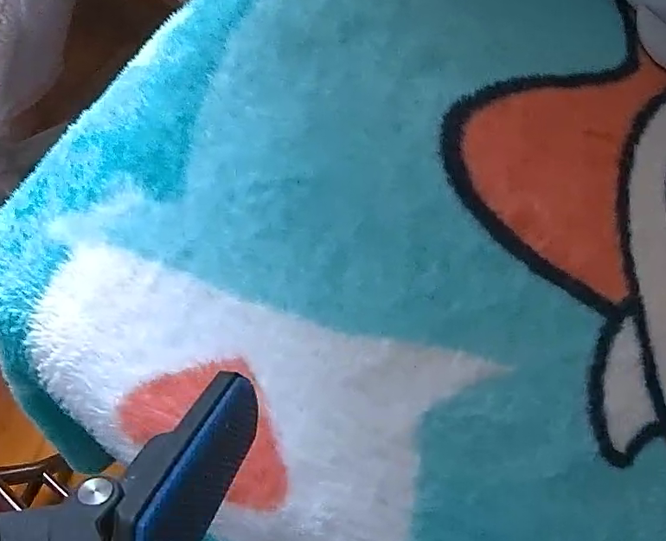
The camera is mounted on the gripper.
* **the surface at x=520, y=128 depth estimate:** 203mm.
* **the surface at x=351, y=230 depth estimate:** 185mm.
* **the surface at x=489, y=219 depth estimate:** 191mm.
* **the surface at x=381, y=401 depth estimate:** 171mm.
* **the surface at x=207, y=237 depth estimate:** 182mm.
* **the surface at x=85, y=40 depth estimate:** 1059mm.
